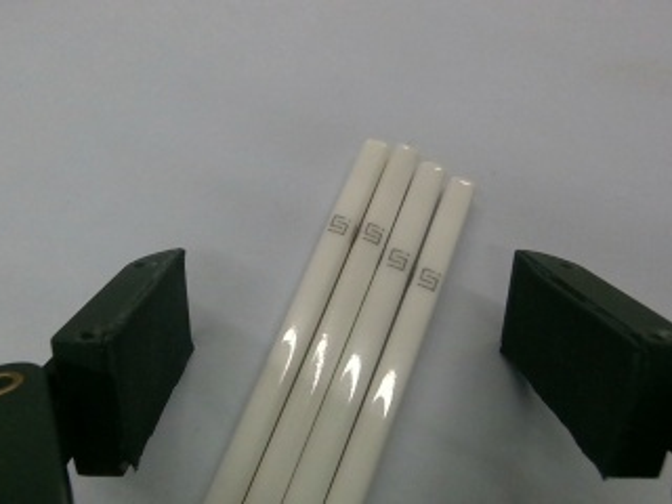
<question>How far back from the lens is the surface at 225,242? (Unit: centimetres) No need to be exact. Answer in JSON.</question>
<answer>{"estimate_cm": 11}</answer>
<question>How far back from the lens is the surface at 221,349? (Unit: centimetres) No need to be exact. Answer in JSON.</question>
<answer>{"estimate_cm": 10}</answer>
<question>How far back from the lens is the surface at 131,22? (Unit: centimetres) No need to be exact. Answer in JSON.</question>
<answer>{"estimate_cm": 15}</answer>
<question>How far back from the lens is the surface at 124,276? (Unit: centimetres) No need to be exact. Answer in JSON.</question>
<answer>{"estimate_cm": 8}</answer>
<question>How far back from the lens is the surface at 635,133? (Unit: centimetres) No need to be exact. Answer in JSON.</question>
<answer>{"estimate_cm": 14}</answer>
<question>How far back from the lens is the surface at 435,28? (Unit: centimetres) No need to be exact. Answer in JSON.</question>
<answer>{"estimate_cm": 16}</answer>
